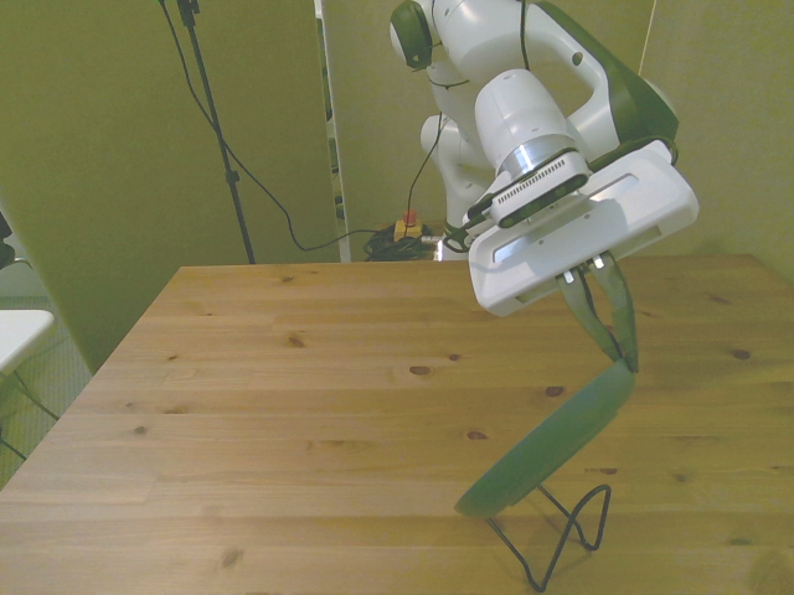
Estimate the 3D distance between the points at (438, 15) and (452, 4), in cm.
2.2
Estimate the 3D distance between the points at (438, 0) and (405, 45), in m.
0.134
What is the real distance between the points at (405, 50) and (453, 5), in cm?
16.4
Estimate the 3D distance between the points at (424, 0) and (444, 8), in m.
0.060
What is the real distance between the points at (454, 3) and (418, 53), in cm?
16.1
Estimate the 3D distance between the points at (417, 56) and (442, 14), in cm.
15.5
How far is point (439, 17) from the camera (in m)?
0.635
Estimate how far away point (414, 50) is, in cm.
76.6
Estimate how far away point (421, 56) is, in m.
0.782
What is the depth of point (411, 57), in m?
0.787
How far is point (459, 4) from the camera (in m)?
0.620
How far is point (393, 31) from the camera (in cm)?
76.5
